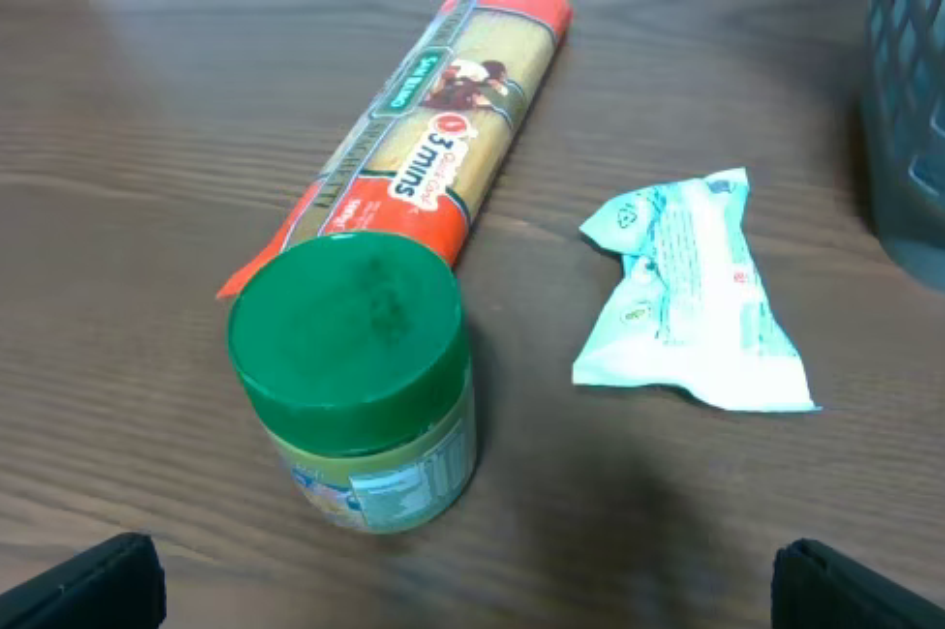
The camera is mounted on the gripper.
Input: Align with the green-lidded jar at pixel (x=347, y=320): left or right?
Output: left
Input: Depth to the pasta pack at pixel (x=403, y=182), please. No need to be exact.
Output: 0.28 m
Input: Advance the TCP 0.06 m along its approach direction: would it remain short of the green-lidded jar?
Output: yes
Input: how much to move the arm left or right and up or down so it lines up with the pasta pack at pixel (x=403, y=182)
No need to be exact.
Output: left by 0.03 m / up by 0.01 m
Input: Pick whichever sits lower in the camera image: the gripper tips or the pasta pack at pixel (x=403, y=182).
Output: the gripper tips
